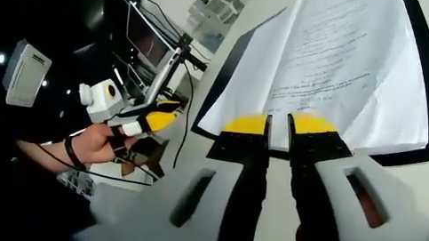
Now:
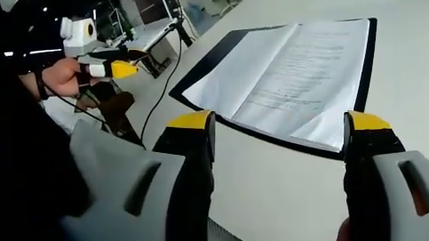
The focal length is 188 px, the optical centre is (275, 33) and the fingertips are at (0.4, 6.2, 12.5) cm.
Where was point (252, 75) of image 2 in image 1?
[266, 74]
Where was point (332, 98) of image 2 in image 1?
[384, 59]
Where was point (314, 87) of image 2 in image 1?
[349, 56]
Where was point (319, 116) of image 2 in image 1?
[374, 97]
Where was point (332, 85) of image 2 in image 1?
[375, 41]
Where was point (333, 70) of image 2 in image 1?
[366, 23]
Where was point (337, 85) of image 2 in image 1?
[384, 38]
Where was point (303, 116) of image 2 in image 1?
[347, 106]
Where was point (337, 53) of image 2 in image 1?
[360, 2]
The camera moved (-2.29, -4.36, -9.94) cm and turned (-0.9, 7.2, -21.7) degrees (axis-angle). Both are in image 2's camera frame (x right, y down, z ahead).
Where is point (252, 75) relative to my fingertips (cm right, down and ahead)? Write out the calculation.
Match in image 1: (266, 74)
Lens distortion: small
Without the rotation = (266, 74) rotated by (0.9, -7.2, 21.7) degrees = (228, 61)
Disparity in x = 228 - 252 = -24 px
Pixels from centre = 228 - 275 = -47 px
Depth = (focal length * move right - pixels from centre * move ahead) / disparity = (188 * (-2.29) - (-47) * (-9.94)) / (-24) = (-430.52 - 467.18) / (-24) = -897.7 / (-24) = 37.4 cm
Right of the camera = (x - centre x) * depth / focal length = (252 - 275) * 37.4 / 188 = -4.6 cm
Down from the camera = (y - centre y) * depth / focal length = (75 - 33) * 37.4 / 188 = 8.4 cm
Offset = (right, down, depth) - fingertips = (-4.6, 8.4, 37.4) - (0.4, 6.2, 12.5) = (-5.0, 2.2, 24.9) cm
If I closed now, would that point be between the fingertips? no
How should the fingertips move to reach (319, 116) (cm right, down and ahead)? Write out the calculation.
Match in image 1: (374, 97)
Lens distortion: too large to triangulate
Estimated depth: about 22.3 cm
Right of the camera: about 5.8 cm
Down from the camera: about 10.8 cm
Offset = (right, down, depth) - fingertips = (5.8, 10.8, 22.3) - (0.4, 6.2, 12.5) = (5.4, 4.6, 9.8) cm
If I closed now, would that point be between the fingertips? no
